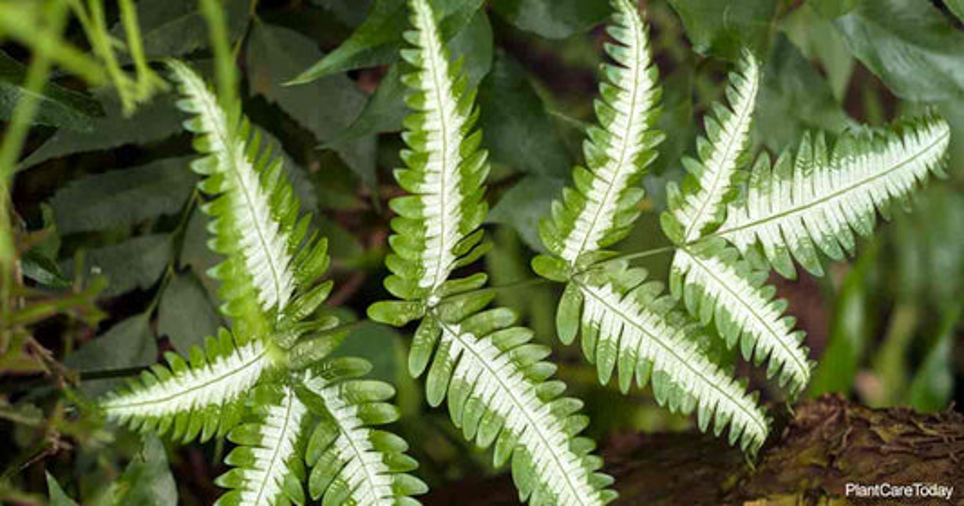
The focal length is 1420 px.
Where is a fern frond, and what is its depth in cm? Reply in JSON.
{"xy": [250, 217], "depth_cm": 66.5}
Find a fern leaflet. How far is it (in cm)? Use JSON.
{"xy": [832, 192], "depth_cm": 73.9}
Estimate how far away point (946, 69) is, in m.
0.851
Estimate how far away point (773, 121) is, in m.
0.873
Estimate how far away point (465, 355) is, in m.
0.719
